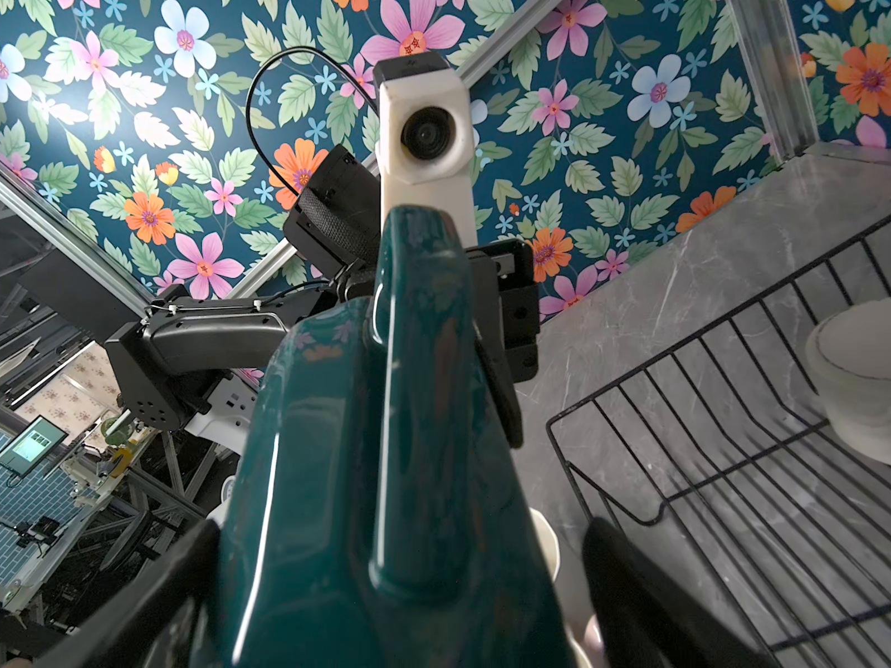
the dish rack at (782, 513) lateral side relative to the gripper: right
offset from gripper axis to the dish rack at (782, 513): right 0.313 m / down 0.175 m
